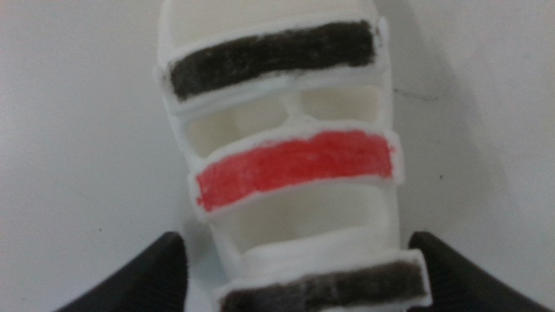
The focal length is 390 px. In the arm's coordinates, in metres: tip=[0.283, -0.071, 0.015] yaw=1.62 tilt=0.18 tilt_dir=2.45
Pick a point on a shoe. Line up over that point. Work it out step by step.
Shoe: pixel (286, 165)
Where the gripper would land: (291, 249)
Gap right in the picture ≈ -0.008 m
Gap up in the picture ≈ 0.039 m
Picture right, in the arm's axes = (cos(yaw), sin(yaw)) = (cos(1.62), sin(1.62)) = (-0.049, 0.999)
Picture up, in the arm's axes = (-sin(yaw), cos(yaw)) = (-0.999, -0.049)
Move = gap right × picture right + gap up × picture up = -0.008 × (-0.049, 0.999) + 0.039 × (-0.999, -0.049) = (-0.039, -0.010) m
New position = tip + move = (0.283, -0.071) + (-0.039, -0.010) = (0.244, -0.081) m
Length of the move = √((-0.039)² + (-0.010)²) = 0.040 m
Lined up to begin with (within 0.02 m)? 0.040 ≥ 0.02, so no
